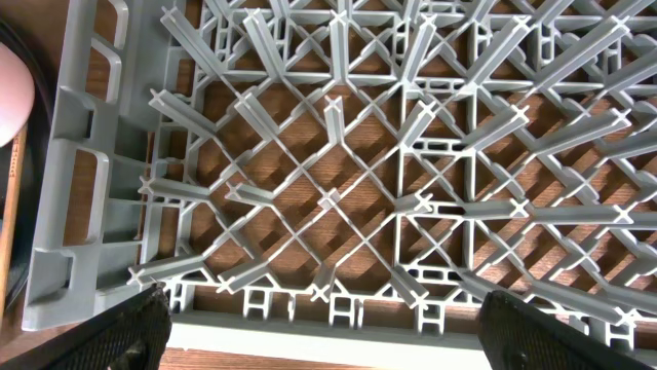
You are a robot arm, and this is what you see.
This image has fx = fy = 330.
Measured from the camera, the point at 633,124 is 10 inches away.
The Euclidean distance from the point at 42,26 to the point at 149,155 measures 7 inches.
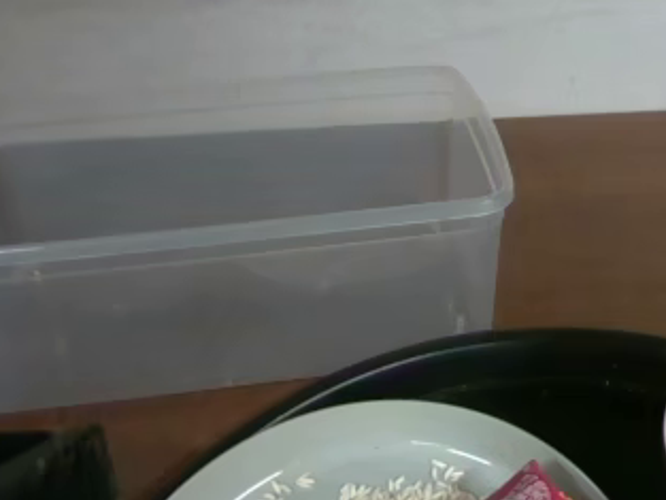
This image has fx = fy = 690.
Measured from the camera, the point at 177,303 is 13 inches away.
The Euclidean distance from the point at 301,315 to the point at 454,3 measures 14 inches.
